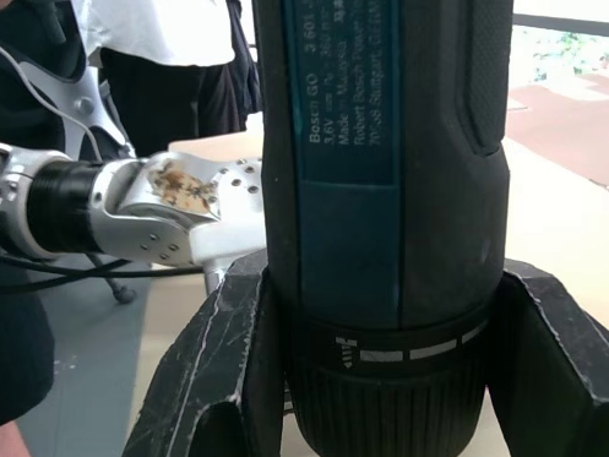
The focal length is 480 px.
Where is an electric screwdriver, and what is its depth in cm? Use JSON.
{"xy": [386, 14], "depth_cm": 5.7}
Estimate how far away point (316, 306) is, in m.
0.071
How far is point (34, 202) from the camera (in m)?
0.272
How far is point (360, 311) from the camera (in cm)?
6.9
